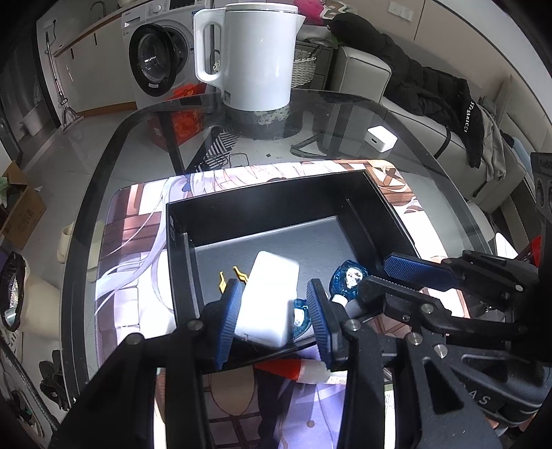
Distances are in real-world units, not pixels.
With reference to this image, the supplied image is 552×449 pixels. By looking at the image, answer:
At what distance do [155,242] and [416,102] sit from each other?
1.062 metres

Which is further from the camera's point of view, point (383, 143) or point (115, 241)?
point (383, 143)

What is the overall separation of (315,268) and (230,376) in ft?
0.419

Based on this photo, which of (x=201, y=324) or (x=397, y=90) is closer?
(x=201, y=324)

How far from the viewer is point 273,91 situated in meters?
0.343

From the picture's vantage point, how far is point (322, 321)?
0.083 metres

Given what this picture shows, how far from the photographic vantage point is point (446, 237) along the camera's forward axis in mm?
248

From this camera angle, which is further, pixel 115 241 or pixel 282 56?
pixel 282 56

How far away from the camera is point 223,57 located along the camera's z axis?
0.962 feet

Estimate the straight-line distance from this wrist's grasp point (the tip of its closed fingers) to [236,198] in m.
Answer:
0.074

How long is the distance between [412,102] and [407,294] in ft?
3.207

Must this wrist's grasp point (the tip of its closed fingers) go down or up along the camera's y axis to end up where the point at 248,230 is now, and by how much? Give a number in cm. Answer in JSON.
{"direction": "up", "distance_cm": 3.4}

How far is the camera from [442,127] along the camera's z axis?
2.348 ft

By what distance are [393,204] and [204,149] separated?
0.945 feet

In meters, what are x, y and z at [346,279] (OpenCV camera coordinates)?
(0.065, 0.045, 0.180)

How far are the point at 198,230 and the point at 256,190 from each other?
64 millimetres

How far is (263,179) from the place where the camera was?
260 millimetres

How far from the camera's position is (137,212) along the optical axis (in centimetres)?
21.9

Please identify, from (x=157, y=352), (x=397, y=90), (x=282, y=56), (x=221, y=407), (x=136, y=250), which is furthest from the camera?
(x=397, y=90)

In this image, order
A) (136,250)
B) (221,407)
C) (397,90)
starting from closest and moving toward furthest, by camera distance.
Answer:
1. (221,407)
2. (136,250)
3. (397,90)

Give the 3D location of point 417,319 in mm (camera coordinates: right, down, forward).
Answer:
(71, 44, 81)

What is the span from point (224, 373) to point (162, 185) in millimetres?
229

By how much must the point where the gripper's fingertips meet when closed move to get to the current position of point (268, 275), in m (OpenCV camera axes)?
(-0.003, -0.009, -0.011)

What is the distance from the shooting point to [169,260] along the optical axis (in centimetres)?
12.0

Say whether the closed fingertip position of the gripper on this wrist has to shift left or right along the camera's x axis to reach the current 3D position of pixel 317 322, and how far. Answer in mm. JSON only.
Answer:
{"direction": "right", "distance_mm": 20}

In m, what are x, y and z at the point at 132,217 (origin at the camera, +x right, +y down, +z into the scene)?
(-0.171, -0.015, 0.215)

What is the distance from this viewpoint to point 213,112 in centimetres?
35.9
